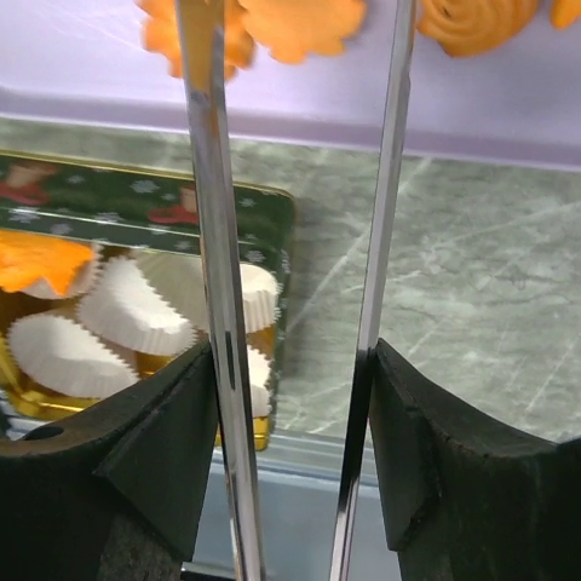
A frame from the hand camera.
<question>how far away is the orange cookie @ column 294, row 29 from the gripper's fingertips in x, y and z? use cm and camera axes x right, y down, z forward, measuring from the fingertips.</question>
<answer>[0.0, -10.8, 1.5]</answer>
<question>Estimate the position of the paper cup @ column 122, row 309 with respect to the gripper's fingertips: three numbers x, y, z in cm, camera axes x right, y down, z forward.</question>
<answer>[-10.4, -0.6, 12.8]</answer>
